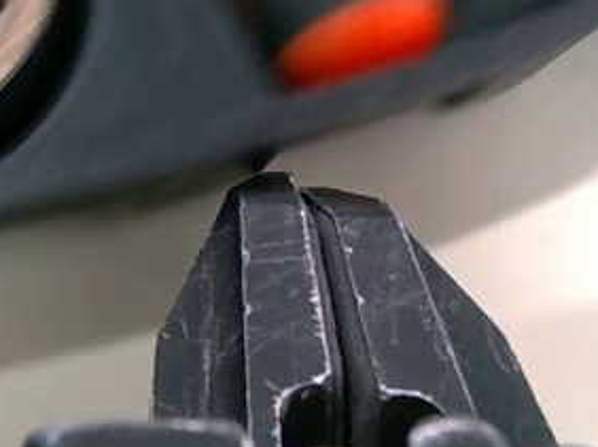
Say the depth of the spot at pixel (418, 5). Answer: 10.5 cm.
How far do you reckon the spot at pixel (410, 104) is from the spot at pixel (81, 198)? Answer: 3.9 cm.
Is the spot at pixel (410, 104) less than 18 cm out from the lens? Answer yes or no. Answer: Yes.
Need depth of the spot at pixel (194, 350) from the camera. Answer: 7.2 cm.
